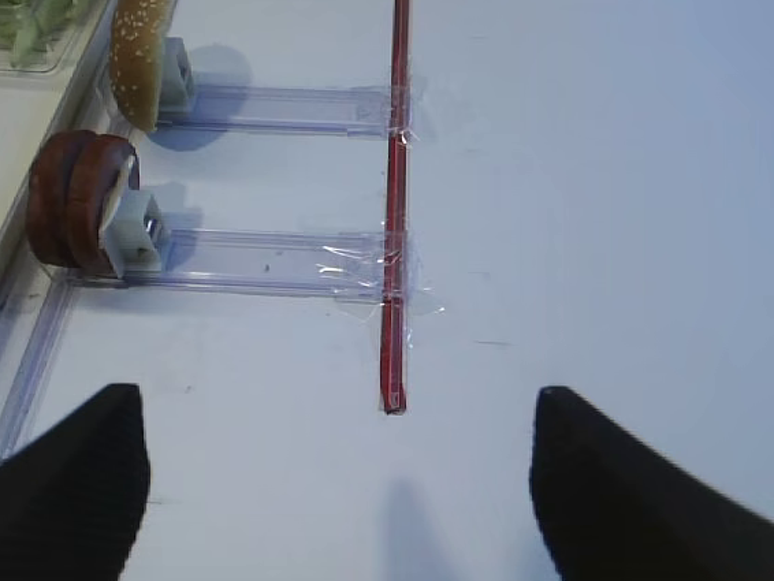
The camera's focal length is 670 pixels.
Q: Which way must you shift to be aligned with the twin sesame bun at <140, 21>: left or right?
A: left
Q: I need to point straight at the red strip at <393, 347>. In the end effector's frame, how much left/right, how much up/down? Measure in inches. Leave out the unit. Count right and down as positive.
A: (1.0, 3.3)
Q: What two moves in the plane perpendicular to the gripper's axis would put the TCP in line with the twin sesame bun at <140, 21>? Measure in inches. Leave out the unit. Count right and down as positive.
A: (-3.8, -2.3)
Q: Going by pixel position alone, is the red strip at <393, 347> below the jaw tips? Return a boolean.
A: False
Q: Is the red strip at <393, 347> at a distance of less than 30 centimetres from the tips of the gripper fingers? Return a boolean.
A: True
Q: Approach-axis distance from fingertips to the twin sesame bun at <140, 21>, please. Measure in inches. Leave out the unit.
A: 9.9
